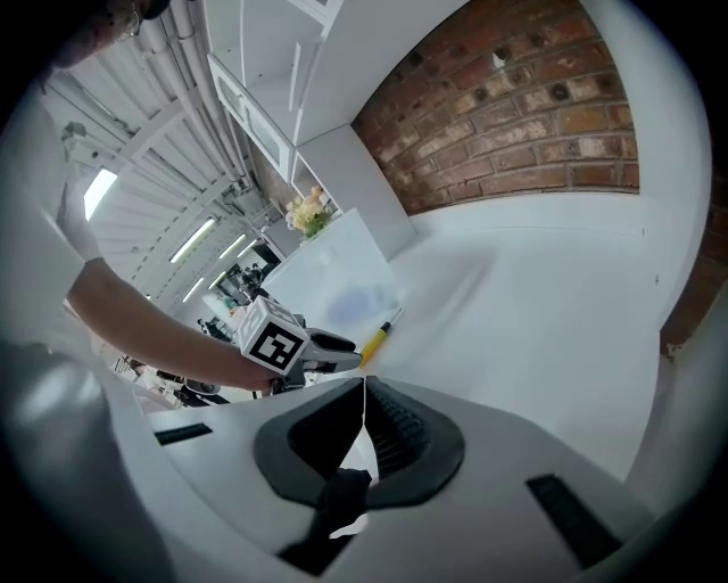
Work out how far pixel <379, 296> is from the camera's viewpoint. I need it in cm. About 39.8 centimetres.
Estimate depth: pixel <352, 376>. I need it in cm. It's 33.4 centimetres away.
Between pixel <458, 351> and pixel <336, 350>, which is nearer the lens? The closer one is pixel <458, 351>.
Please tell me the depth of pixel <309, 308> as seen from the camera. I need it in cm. Somewhere near 32.8 centimetres.
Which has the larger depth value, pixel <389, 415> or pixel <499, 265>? Looks like pixel <499, 265>.
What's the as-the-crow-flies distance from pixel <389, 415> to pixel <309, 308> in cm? About 27.9 centimetres apart.
